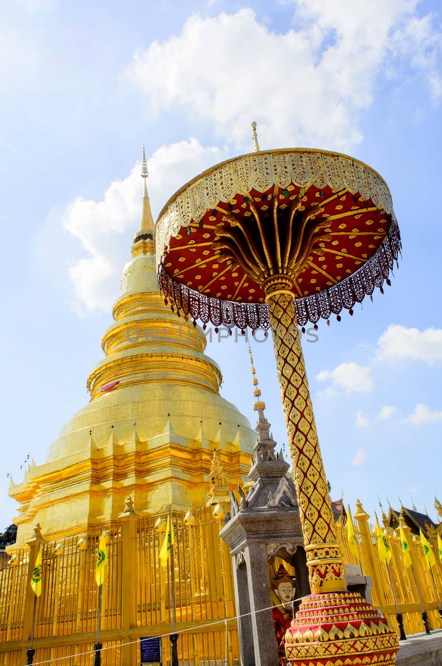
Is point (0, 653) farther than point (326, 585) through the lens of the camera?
Yes

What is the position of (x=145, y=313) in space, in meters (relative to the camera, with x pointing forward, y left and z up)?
(23.23, 3.42, 0.89)

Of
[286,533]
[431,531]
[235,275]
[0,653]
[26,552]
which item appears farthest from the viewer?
[431,531]

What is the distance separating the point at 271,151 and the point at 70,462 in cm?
1577

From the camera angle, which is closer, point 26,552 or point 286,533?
point 286,533

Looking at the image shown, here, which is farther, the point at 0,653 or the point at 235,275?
the point at 0,653

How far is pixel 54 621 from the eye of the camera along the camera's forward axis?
915cm

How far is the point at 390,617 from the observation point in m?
8.87

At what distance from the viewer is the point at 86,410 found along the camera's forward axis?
66.8 ft

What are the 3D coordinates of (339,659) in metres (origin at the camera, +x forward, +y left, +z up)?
(3.93, -0.90, -2.48)

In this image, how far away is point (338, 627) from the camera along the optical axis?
4.04m

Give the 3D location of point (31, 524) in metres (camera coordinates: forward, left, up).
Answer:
(18.34, 6.73, -6.81)

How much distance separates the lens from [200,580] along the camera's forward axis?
25.9ft

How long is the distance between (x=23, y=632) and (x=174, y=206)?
331 inches

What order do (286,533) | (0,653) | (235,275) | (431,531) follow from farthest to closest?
1. (431,531)
2. (0,653)
3. (235,275)
4. (286,533)

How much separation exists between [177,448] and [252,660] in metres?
11.8

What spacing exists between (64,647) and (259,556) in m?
5.12

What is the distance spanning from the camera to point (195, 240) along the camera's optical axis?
6.29 metres

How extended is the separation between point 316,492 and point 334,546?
479mm

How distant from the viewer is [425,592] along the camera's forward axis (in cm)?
1086

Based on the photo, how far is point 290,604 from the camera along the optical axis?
19.4ft

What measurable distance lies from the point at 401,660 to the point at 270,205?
5.30 metres

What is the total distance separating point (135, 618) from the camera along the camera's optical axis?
8055mm
